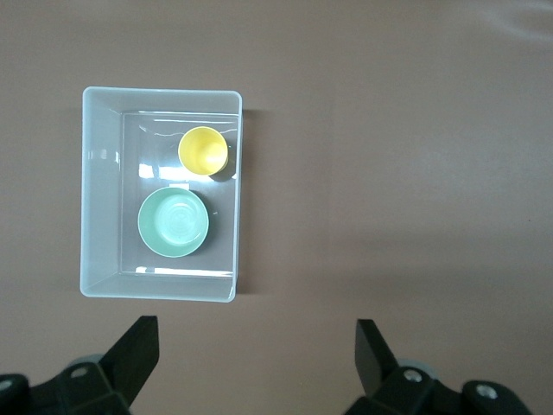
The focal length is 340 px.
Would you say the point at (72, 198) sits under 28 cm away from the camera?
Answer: No
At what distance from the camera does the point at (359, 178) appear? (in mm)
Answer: Approximately 605 mm
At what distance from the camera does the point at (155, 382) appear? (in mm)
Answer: Approximately 618 mm
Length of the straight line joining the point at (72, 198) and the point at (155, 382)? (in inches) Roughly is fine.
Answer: Approximately 15 in
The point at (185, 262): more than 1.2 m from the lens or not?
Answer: No
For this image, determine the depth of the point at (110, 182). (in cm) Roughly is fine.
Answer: Approximately 58 cm
